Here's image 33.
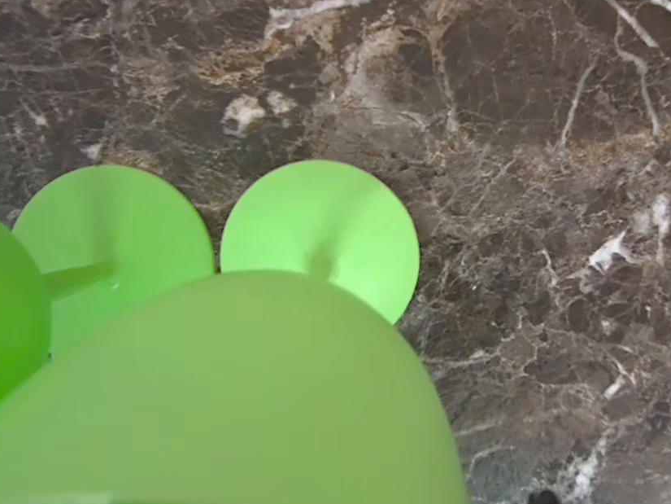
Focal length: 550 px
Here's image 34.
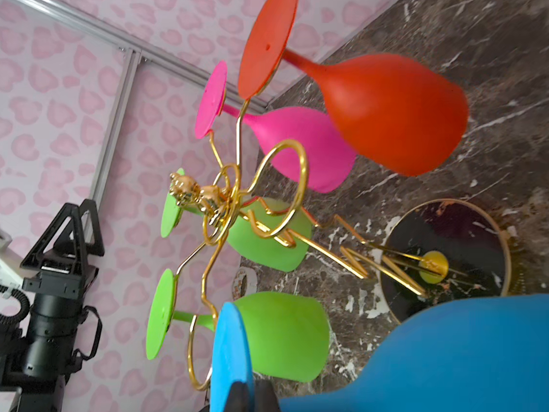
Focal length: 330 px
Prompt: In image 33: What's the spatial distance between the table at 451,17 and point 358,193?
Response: 77 mm

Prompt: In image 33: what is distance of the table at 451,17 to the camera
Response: 212 mm

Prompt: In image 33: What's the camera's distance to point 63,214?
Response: 235 mm

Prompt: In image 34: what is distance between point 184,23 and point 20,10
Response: 385 mm

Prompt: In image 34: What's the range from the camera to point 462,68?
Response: 456 mm

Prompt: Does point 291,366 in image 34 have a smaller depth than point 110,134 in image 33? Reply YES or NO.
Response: NO

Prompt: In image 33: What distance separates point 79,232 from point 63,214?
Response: 8 mm

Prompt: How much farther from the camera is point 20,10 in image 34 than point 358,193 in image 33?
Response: 508 mm

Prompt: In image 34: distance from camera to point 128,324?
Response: 774 mm

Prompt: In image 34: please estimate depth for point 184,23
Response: 774 mm

